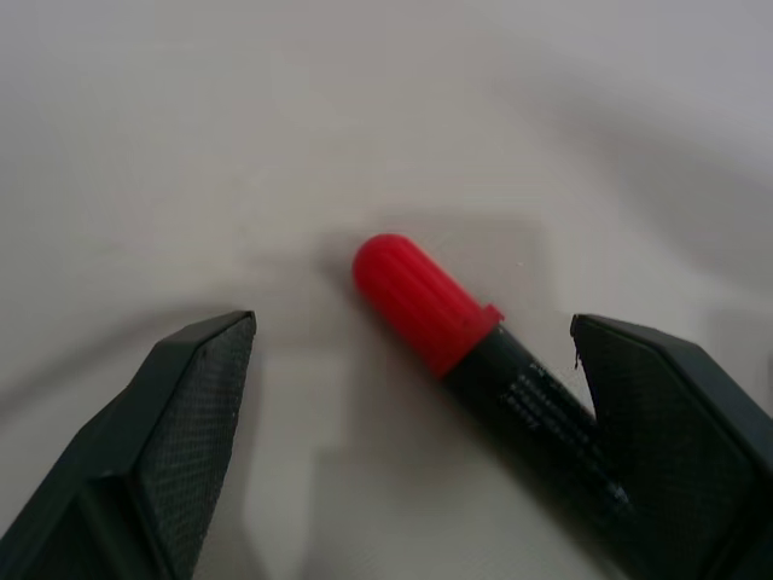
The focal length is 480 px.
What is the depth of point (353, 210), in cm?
11.5
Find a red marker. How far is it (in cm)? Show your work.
Location: (465, 344)
Edges: (372, 239), (636, 534)
Size in the image = sqrt((636 - 372)^2 + (534 - 239)^2) = 396 px
True size: about 7.5 cm
Distance = focal length * true size / size in the image = 480 * 7.5 / 396 = 9.1 cm
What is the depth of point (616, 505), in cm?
8.6
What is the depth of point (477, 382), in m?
0.094
